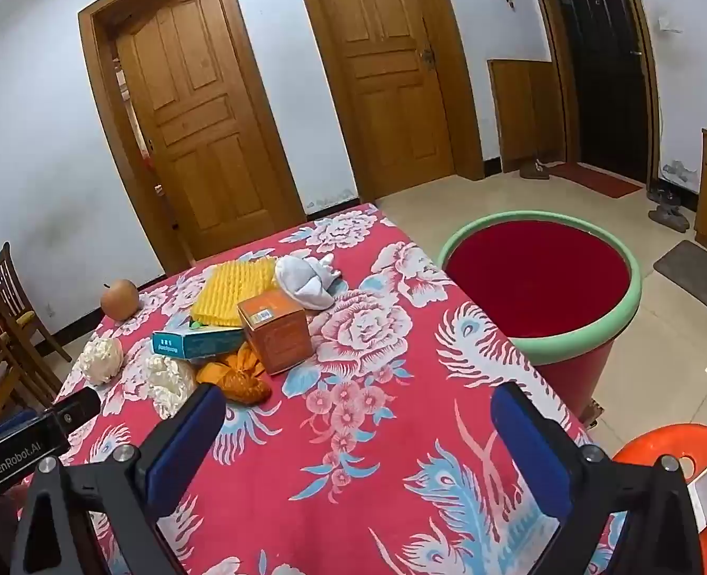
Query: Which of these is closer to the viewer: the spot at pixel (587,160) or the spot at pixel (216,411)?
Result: The spot at pixel (216,411).
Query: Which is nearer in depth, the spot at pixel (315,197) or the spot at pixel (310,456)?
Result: The spot at pixel (310,456).
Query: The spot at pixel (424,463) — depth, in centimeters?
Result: About 17 centimeters.
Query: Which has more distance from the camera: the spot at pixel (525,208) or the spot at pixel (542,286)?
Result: The spot at pixel (525,208).
